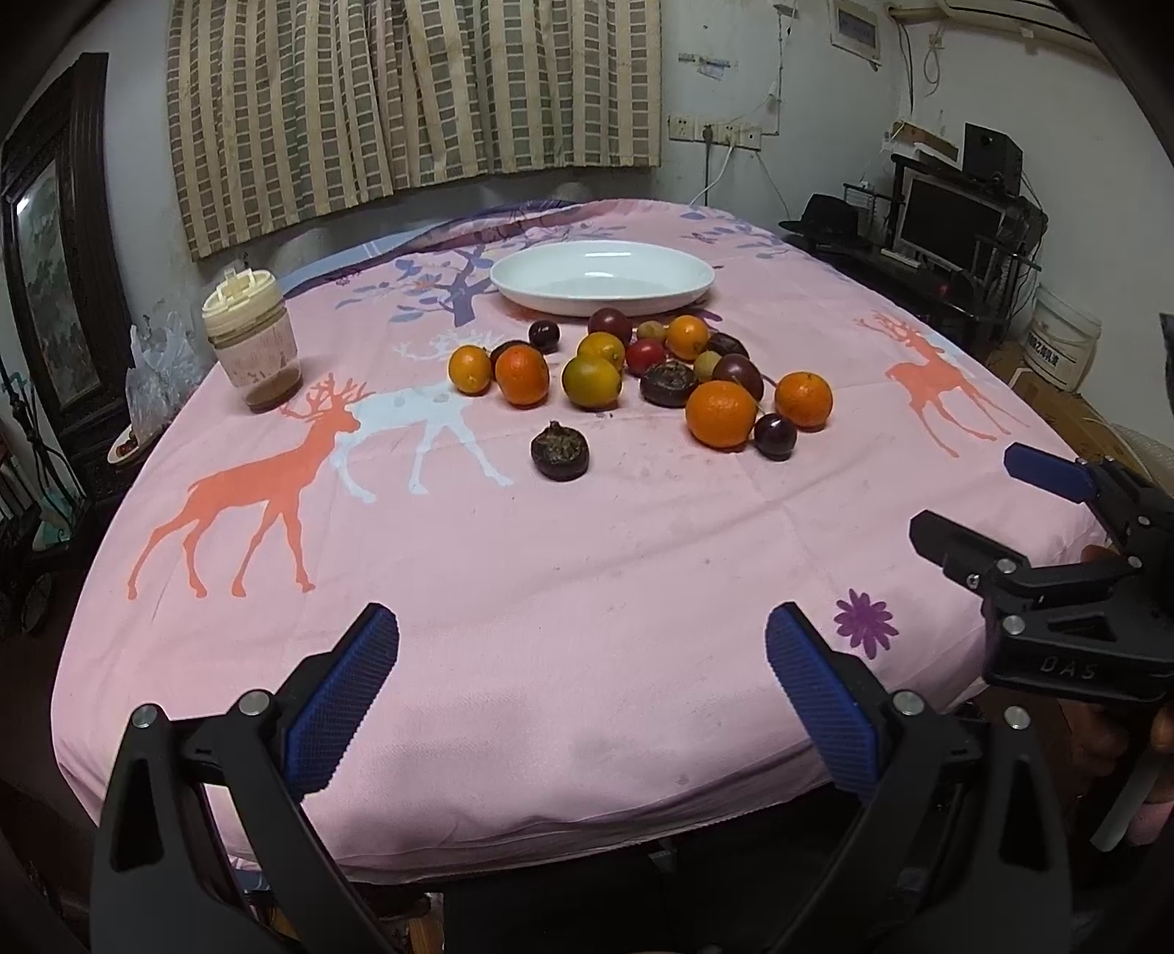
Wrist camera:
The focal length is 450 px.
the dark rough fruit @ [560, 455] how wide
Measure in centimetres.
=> My estimate is 3.5cm.
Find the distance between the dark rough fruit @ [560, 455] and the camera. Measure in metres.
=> Roughly 0.256m from the viewpoint.
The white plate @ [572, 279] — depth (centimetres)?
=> Depth: 51.6cm.
